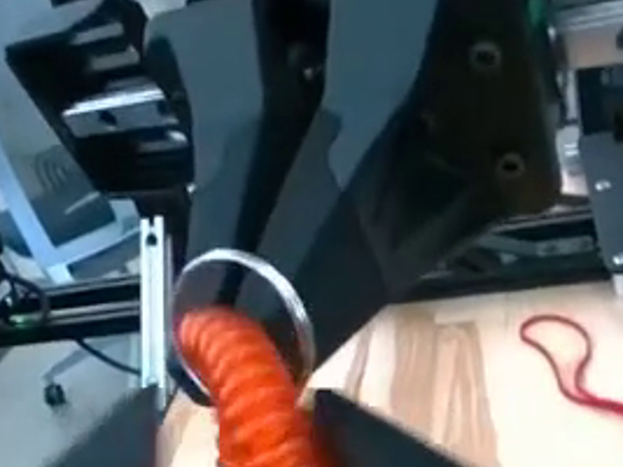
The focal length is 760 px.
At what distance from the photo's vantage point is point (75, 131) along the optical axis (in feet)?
0.654

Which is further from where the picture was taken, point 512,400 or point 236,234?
point 512,400

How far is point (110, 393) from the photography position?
208.6 cm

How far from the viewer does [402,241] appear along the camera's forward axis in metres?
0.144

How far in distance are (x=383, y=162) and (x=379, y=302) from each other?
2.5 centimetres

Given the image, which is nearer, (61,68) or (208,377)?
(208,377)

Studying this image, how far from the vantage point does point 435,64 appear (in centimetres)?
13.9

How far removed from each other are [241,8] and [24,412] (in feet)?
7.262

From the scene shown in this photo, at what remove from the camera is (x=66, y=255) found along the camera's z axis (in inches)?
70.10

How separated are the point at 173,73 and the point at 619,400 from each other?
379 millimetres

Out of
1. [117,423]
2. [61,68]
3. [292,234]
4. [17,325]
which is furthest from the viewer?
[17,325]

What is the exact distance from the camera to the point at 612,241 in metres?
0.551

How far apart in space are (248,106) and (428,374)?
399 millimetres

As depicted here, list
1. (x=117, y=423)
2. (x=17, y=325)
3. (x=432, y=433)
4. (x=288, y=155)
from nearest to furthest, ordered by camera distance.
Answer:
(x=117, y=423)
(x=288, y=155)
(x=432, y=433)
(x=17, y=325)

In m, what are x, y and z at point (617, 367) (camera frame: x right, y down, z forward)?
(0.175, 0.080, 0.479)

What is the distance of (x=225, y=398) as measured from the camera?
0.326ft

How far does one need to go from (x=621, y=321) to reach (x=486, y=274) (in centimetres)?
9.3

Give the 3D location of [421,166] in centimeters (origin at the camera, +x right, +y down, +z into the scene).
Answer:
(2.0, -1.2, 15.0)

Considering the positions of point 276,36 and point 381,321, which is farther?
point 381,321

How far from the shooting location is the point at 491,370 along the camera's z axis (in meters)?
0.504

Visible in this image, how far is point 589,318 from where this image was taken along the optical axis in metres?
0.525

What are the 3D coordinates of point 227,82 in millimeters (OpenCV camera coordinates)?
(-17, -29, 147)

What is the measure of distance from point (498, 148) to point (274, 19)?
5.1 cm
